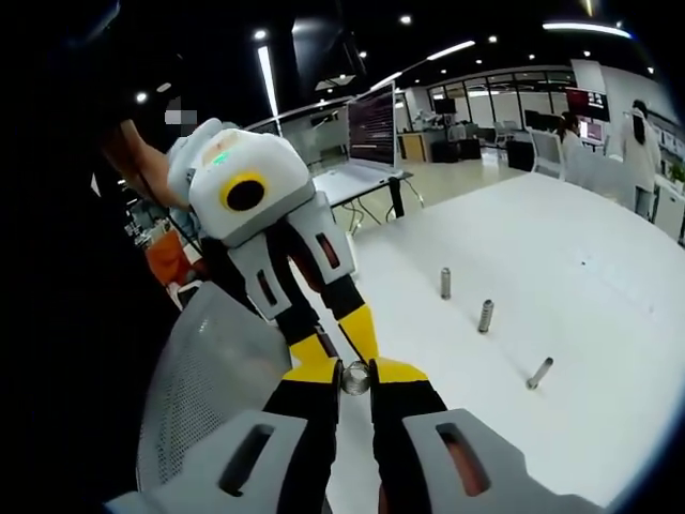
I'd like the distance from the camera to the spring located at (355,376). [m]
0.113 m from the camera.

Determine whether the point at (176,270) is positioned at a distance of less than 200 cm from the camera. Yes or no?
yes

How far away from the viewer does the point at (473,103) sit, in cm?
Its depth is about 405.2 cm.

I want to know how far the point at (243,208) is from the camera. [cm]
Around 11.5 cm.

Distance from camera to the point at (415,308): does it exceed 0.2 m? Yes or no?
yes

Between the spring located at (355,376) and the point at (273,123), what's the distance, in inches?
Close to 258.6 in.

